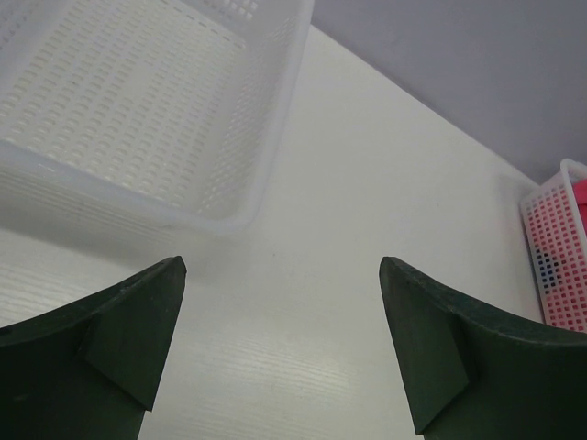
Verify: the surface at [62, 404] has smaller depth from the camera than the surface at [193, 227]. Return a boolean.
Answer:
True
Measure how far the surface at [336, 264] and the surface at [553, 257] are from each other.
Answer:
Around 42 cm.
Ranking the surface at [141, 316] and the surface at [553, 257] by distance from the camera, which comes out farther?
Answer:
The surface at [553, 257].
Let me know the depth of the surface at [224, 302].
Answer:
Around 34 cm.
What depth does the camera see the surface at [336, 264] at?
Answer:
Around 42 cm.
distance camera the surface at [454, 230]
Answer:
Around 55 cm.
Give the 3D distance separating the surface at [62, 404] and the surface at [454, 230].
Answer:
Around 56 cm.
